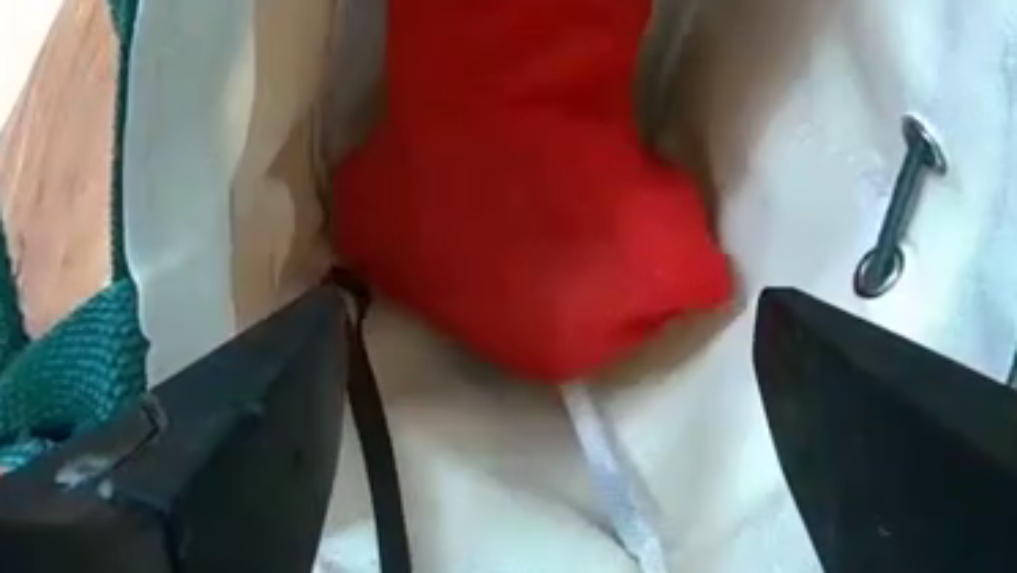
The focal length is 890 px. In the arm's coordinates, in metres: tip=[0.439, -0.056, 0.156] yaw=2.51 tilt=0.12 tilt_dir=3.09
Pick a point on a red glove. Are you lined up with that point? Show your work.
Red glove: at (522, 227)
Where the gripper would land: (479, 165)
Gap right in the image: about 0.009 m
Gap up in the image: about -0.014 m
Image right, in the arm's axes = (cos(yaw), sin(yaw)) = (cos(2.51), sin(2.51)) = (-0.807, 0.590)
Image up, in the arm's axes = (-sin(yaw), cos(yaw)) = (-0.590, -0.807)
Move = gap right * image right + gap up * image up = 0.009 * (-0.807, 0.590) + (-0.014) * (-0.590, -0.807) = (0.001, 0.017) m
New position = tip + move = (0.439, -0.056) + (0.001, 0.017) = (0.440, -0.039) m
Distance to move = sqrt(0.001^2 + 0.017^2) = 0.017 m
Lined up (within 0.02 m)? 0.017 < 0.02, so yes
